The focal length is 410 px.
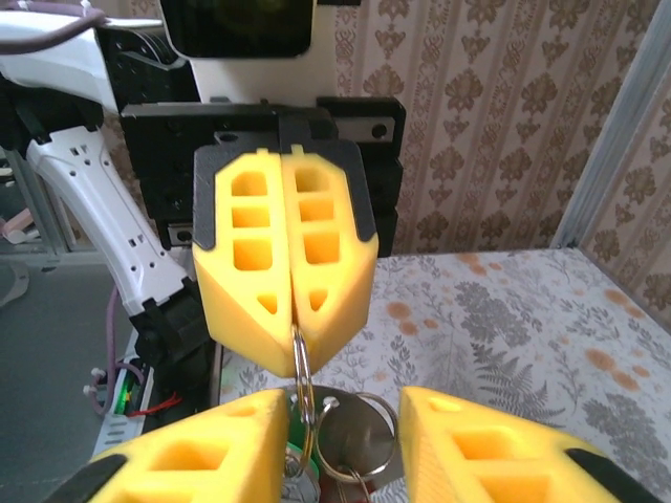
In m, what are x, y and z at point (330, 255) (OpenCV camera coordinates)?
(-0.002, 0.001, 0.118)

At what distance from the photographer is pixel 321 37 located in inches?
5.55

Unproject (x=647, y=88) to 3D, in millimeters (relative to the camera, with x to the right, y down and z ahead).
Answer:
(542, -285, 710)

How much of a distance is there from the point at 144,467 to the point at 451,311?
647mm

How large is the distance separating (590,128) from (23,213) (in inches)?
41.98

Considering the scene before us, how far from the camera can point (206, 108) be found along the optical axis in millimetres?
141

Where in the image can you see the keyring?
[301, 362]

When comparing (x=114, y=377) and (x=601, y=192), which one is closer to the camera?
(x=114, y=377)

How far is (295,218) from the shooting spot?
4.53 inches

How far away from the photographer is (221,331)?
11.4 cm

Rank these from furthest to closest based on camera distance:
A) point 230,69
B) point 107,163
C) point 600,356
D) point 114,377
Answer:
point 600,356, point 114,377, point 107,163, point 230,69

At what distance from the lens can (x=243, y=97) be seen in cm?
15.5

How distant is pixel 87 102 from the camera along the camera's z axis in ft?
1.279

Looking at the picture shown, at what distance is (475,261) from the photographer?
787 millimetres

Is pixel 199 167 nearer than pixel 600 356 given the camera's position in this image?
Yes

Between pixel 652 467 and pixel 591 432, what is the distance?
65 mm

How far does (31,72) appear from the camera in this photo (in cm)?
33.0

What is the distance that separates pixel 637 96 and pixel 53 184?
0.901 metres
